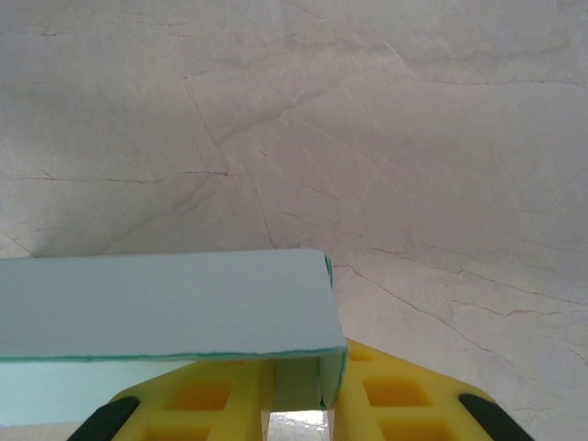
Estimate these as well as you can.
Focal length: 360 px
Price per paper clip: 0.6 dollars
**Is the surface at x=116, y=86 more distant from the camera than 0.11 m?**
Yes.

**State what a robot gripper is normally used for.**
It is normally used for grasping and moving objects.

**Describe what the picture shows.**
A yellow gripper is at a pale box-like object with green edges, above a grey-beige marble-patterned surface with dark veins.

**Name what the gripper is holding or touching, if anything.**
A pale box-like object

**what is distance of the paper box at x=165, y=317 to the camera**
I'd estimate 0.079 m.

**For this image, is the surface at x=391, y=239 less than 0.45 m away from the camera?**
Yes.

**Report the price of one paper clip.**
One paper clip costs 0.6 dollars.

